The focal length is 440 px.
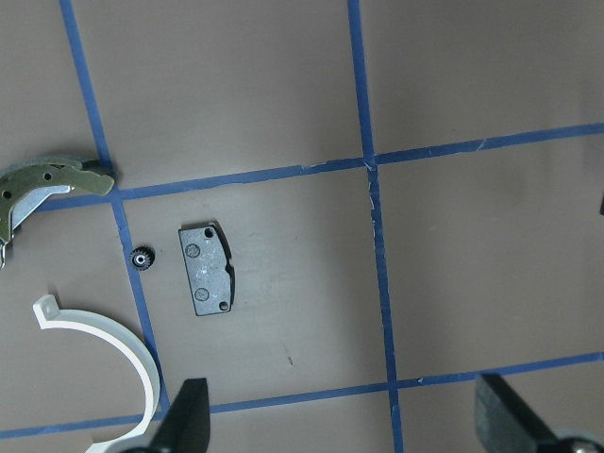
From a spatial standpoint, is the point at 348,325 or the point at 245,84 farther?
the point at 348,325

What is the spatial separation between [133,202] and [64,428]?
0.264m

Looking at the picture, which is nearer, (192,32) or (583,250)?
(192,32)

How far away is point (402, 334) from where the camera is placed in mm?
448

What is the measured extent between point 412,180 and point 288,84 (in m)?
0.144

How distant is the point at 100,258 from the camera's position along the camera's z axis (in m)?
0.422

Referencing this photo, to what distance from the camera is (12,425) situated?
46.3 centimetres

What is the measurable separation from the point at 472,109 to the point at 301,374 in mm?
308

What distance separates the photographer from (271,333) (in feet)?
1.458

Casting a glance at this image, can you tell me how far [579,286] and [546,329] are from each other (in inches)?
2.16

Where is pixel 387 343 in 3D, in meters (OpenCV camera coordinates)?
(0.085, 0.119, 0.450)

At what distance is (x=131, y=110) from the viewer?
1.278ft

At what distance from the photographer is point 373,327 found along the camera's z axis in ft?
1.460

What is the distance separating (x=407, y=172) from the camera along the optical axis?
0.408 m

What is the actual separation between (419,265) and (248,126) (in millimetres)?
211

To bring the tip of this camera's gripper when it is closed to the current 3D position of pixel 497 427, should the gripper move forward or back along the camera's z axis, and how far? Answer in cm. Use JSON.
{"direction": "back", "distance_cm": 3.2}

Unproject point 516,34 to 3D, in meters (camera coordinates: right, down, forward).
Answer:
(0.185, -0.169, 0.381)

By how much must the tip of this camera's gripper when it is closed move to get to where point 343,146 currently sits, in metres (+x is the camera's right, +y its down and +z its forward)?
(0.024, -0.132, 0.241)

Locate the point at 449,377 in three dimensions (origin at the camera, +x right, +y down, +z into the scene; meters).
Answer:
(0.153, 0.157, 0.461)

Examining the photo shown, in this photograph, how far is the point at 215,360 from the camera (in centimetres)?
45.0

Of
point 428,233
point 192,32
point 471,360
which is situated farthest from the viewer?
point 471,360

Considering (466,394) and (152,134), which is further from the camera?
(466,394)

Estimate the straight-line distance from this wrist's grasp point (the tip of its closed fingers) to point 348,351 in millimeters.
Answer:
301

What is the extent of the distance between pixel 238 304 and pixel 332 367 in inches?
4.69

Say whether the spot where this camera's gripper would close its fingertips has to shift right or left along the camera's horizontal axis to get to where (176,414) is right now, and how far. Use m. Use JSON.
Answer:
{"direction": "left", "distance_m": 0.048}

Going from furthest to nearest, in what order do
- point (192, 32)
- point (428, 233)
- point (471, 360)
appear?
point (471, 360)
point (428, 233)
point (192, 32)

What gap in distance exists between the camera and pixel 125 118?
39.1 cm
